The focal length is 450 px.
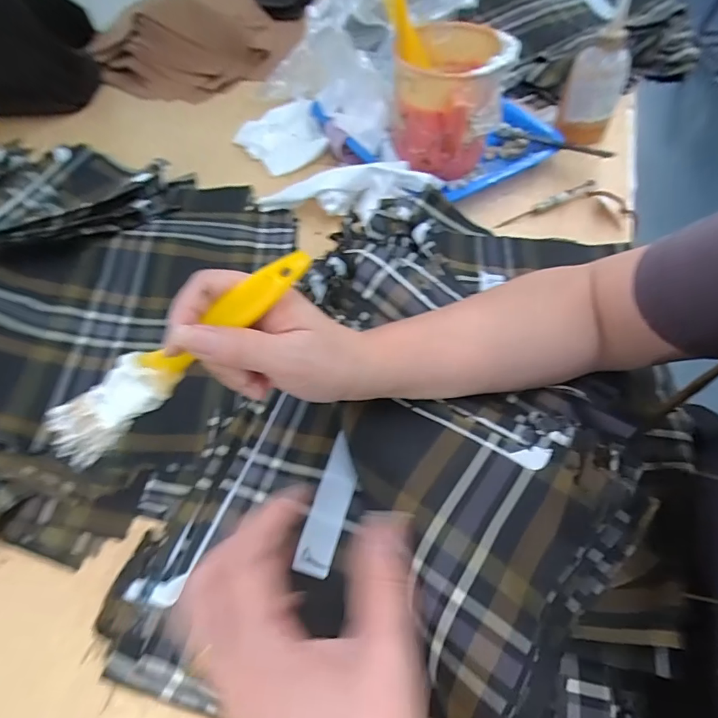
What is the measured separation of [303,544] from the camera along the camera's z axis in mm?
301

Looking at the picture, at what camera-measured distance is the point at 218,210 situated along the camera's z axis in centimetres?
51.6

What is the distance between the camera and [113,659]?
0.894 feet

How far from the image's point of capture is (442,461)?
11.06 inches

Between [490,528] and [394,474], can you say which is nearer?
[490,528]

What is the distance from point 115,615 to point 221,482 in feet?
0.33

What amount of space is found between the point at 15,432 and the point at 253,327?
226 millimetres

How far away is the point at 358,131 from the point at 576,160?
266 mm

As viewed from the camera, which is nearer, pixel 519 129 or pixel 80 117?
pixel 519 129

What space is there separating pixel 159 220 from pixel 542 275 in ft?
1.30

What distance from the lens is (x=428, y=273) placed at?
382mm

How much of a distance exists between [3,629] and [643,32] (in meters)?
0.95

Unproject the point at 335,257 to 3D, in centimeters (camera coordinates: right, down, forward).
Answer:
(-2.2, -9.5, 41.7)

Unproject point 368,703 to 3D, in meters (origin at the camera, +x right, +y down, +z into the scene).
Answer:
(0.004, 0.131, 0.170)

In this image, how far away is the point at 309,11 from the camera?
0.49m

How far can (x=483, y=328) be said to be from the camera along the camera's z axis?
0.29 m

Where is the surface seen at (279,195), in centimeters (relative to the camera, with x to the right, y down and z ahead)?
(-9.1, -18.8, 51.4)

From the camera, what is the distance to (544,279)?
31.9cm

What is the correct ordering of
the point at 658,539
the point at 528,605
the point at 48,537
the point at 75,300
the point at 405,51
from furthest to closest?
the point at 405,51, the point at 75,300, the point at 48,537, the point at 658,539, the point at 528,605

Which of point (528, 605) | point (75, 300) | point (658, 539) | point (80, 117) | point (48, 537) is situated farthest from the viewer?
point (80, 117)

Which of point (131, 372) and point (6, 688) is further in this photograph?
point (6, 688)

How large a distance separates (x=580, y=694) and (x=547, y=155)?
510 millimetres

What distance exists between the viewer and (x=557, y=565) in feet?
0.81
